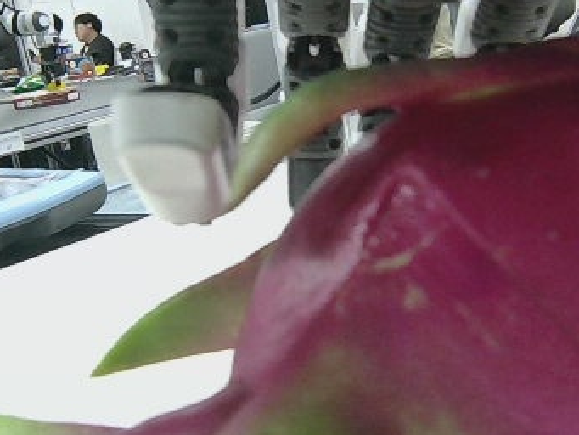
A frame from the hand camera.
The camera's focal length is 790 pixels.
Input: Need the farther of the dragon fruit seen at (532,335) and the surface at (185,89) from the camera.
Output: the surface at (185,89)
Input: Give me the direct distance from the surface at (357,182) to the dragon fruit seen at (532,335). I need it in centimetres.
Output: 2.8 cm
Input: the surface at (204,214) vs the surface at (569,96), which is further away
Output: the surface at (204,214)
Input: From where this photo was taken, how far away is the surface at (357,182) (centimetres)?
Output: 9.7 cm
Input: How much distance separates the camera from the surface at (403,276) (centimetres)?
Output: 9.0 cm
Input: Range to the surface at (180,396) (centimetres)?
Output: 27.0 cm
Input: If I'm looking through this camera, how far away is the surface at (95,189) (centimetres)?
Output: 59.9 cm
